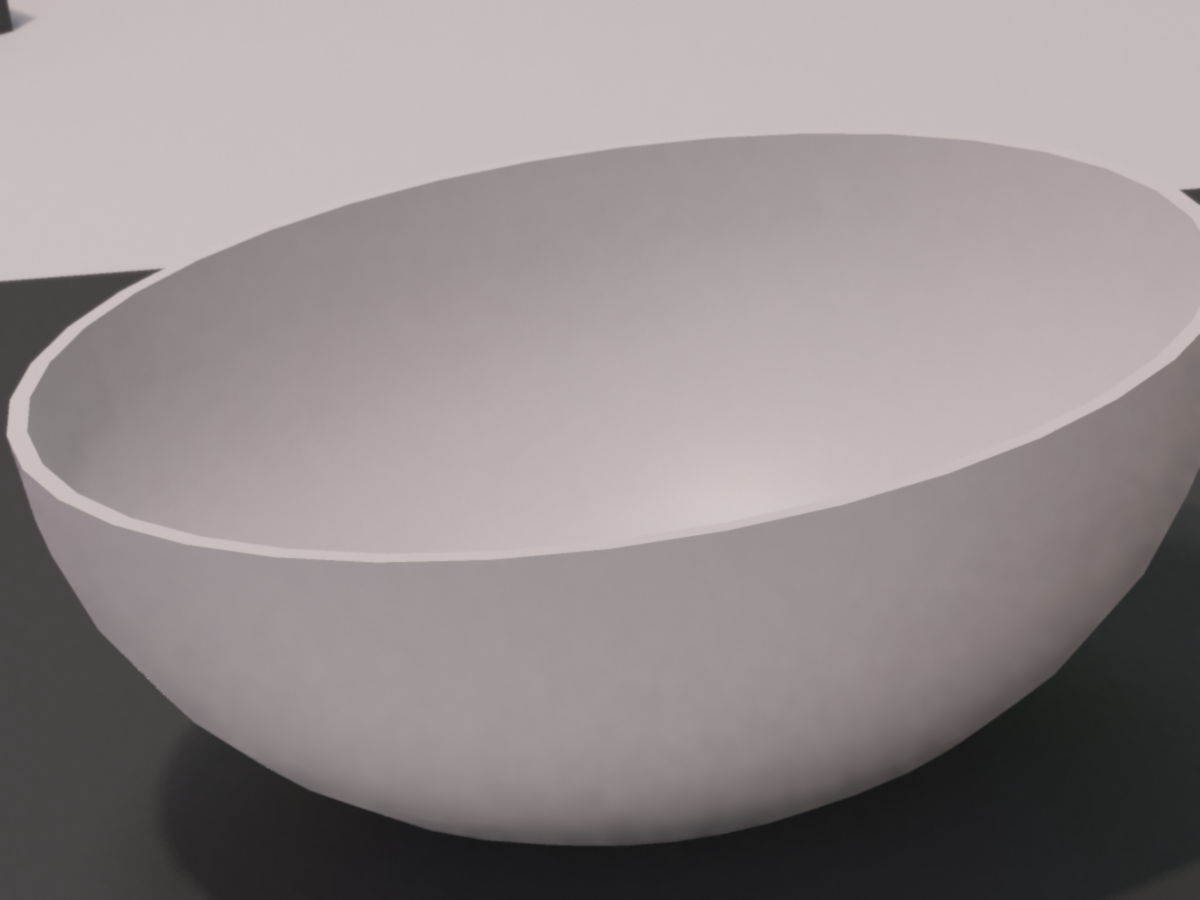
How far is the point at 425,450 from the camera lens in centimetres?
87.8

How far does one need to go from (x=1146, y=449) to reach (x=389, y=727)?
11.3 centimetres

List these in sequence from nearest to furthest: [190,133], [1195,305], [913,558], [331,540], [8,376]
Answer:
[913,558] < [1195,305] < [331,540] < [8,376] < [190,133]

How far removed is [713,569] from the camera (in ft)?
2.36

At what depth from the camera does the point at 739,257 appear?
34.84 inches

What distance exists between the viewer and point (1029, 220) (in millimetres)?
857

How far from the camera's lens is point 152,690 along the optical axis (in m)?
0.87

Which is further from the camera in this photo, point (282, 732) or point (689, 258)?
point (689, 258)

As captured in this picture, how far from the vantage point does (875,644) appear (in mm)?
733

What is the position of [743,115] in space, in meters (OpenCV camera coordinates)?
(0.030, -0.070, 1.125)

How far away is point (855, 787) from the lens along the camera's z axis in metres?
0.77

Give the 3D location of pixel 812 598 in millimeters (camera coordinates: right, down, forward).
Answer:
(29, 20, 724)

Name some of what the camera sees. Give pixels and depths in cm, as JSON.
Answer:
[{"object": "bowl", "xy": [627, 418], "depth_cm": 88.4}]

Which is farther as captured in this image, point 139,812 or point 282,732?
point 139,812

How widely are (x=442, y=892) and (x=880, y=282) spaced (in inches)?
5.85

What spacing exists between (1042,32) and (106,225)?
0.21 m

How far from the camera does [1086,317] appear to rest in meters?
0.85

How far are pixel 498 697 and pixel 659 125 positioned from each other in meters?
0.41
